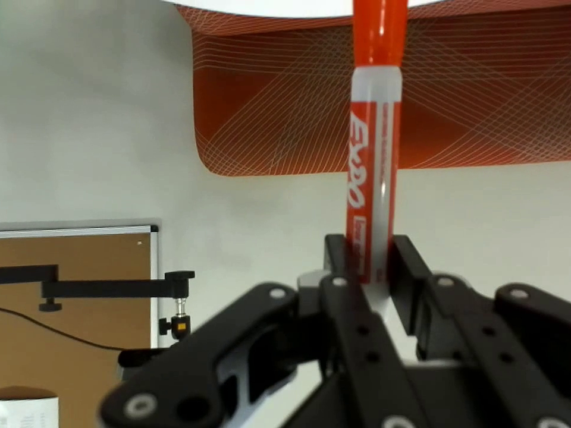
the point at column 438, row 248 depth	4.0 feet
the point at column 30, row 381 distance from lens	4.1 feet
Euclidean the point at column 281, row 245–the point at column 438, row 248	1.4 feet
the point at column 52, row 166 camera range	4.2 feet
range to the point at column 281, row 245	4.0 feet
